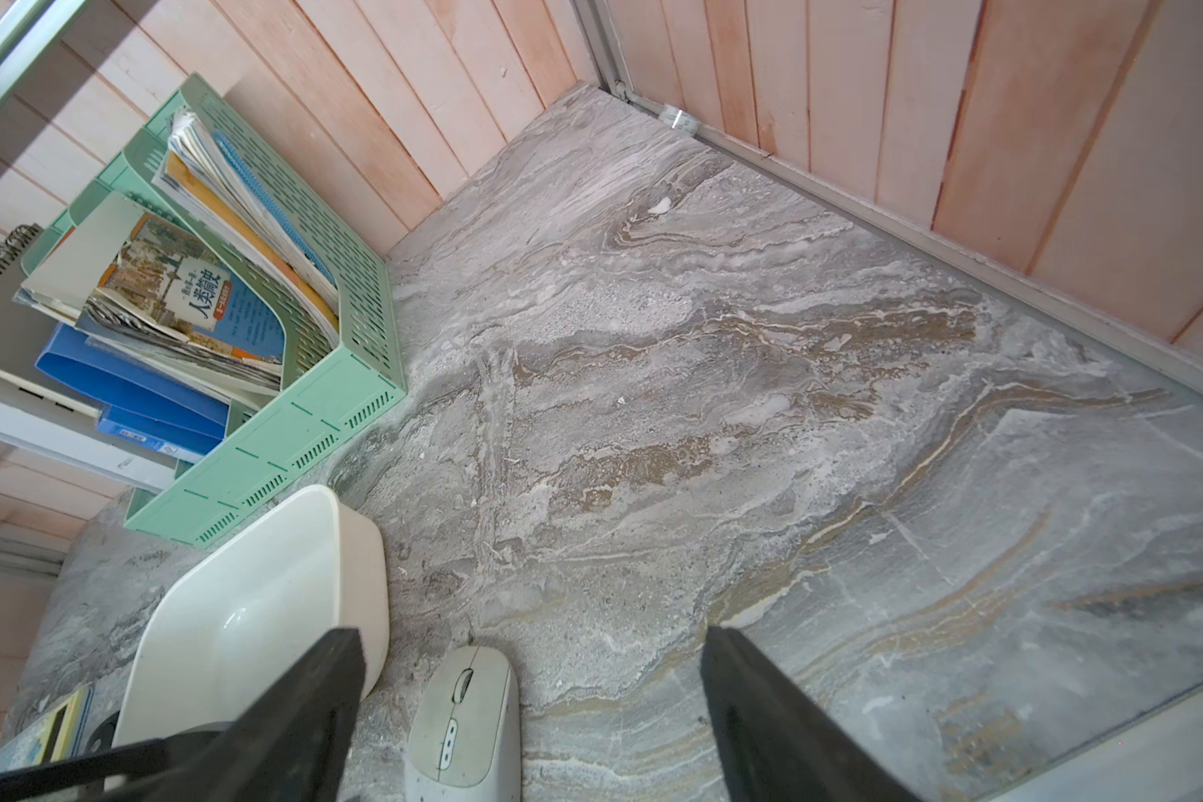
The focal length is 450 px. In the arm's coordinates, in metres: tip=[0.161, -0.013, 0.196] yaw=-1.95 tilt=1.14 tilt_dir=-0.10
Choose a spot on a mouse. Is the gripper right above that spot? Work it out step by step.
Mouse: at (465, 730)
Where the gripper would land: (730, 695)
Gap right in the image ≈ -0.145 m
Gap up in the image ≈ -0.015 m
Image right, in the arm's axes = (cos(yaw), sin(yaw)) = (cos(-1.95), sin(-1.95)) = (-0.370, -0.929)
Image up, in the arm's axes = (-sin(yaw), cos(yaw)) = (0.929, -0.370)
Move = gap right * image right + gap up * image up = -0.145 * (-0.370, -0.929) + (-0.015) * (0.929, -0.370) = (0.040, 0.140) m
Target = tip + move = (0.161, -0.013) + (0.040, 0.140) = (0.201, 0.127) m
Distance to move = sqrt(0.040^2 + 0.140^2) = 0.146 m
Lined up (within 0.02 m)? 0.146 >= 0.02, so no
